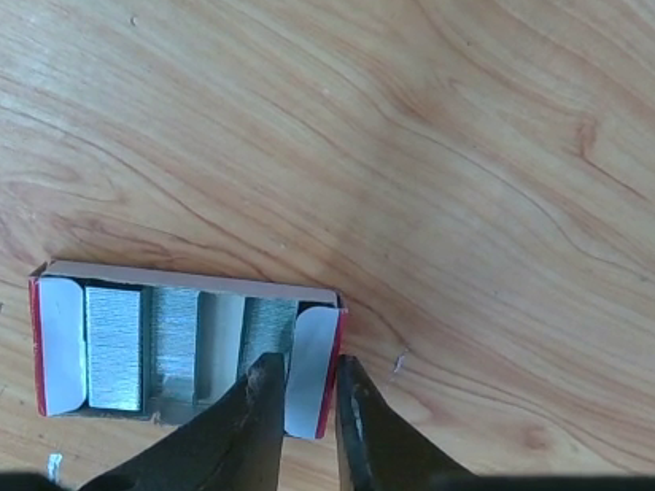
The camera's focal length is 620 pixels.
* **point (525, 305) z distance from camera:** 0.153 m
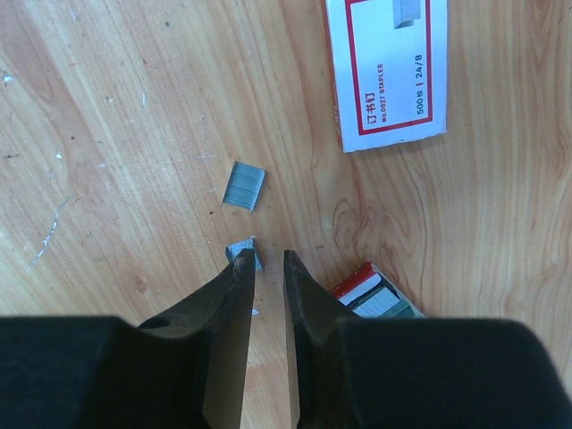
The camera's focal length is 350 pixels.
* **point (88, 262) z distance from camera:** 0.152 m
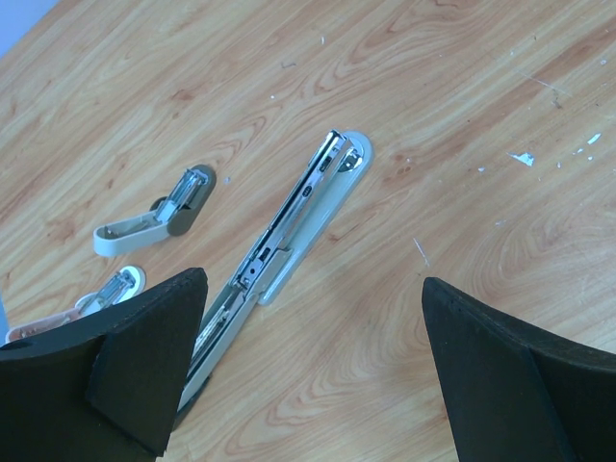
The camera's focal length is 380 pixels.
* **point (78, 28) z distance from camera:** 0.432 m
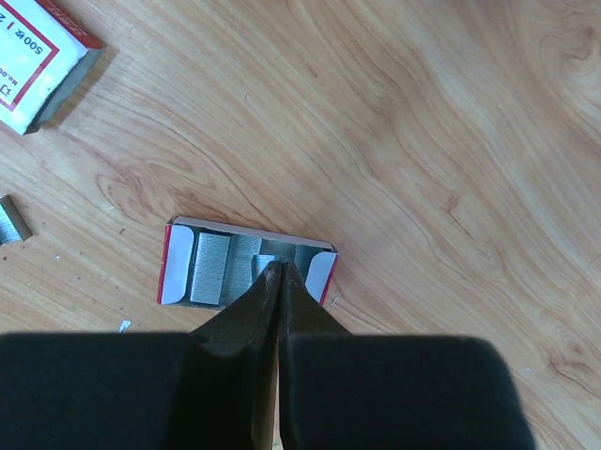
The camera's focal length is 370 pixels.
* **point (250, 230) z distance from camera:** 0.154 m
